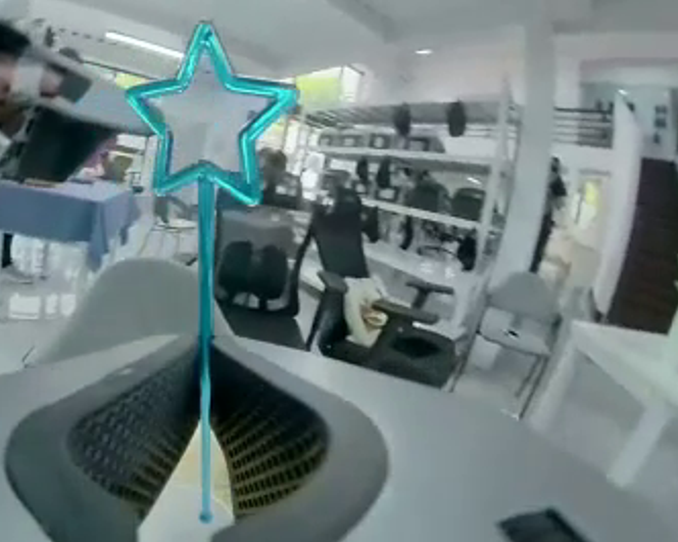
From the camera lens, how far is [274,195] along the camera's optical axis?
57.68 inches

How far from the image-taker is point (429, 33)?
263.7cm

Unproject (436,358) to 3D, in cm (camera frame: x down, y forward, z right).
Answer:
(38.3, 146.2, 42.8)

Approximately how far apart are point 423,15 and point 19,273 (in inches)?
170.78

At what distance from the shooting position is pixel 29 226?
92.9 centimetres

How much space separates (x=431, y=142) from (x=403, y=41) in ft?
4.250

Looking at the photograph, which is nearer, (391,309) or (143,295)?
(143,295)

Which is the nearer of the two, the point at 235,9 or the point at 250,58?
the point at 235,9

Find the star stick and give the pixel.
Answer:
(205, 121)

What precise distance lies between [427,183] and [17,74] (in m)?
2.765

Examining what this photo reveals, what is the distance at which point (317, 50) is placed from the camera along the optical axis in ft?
11.823

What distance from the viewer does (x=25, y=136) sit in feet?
0.382

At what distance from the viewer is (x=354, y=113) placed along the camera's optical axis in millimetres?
2965

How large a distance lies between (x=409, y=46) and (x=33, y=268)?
4.163 metres

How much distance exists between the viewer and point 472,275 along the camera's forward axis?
2300mm

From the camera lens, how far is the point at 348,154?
2845 mm

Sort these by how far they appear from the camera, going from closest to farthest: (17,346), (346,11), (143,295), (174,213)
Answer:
1. (143,295)
2. (17,346)
3. (346,11)
4. (174,213)

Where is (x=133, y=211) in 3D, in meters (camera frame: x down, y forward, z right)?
(-0.367, 1.825, -1.419)
